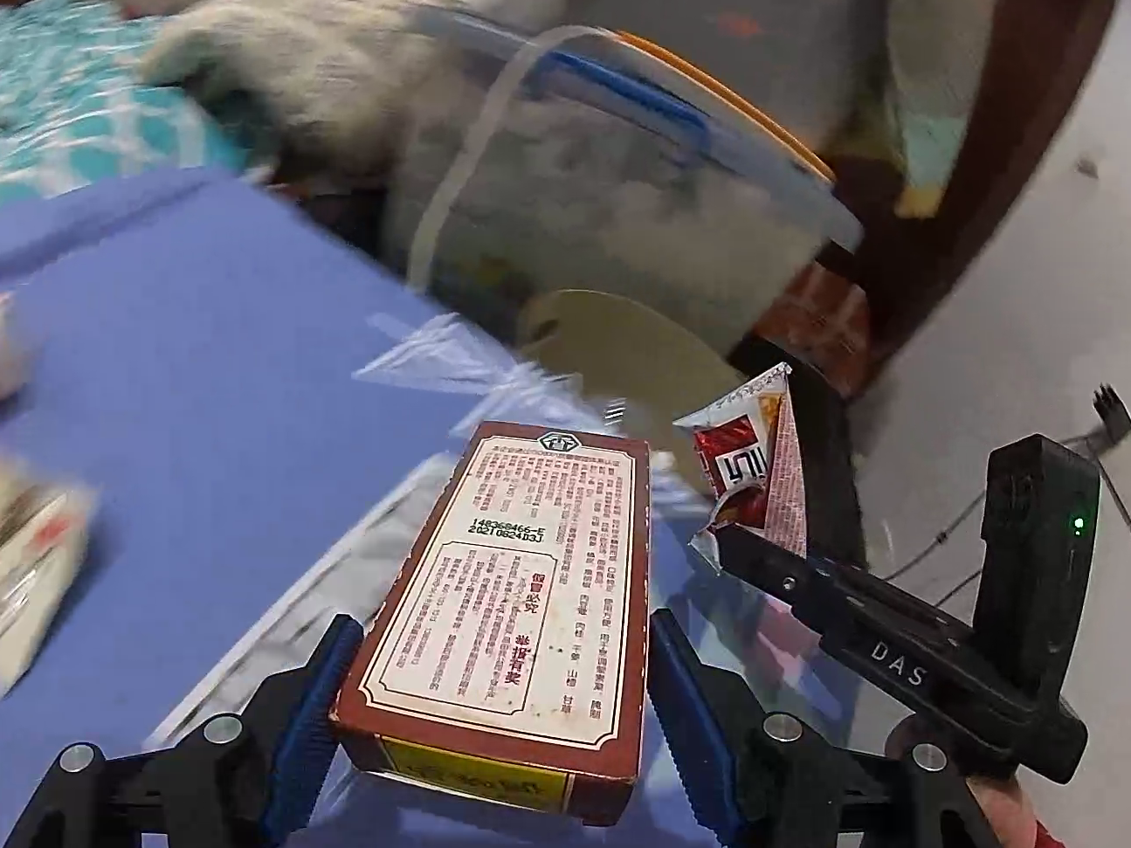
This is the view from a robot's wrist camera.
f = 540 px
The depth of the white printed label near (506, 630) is 10.7 cm.
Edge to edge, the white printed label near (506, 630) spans 4.8 cm.
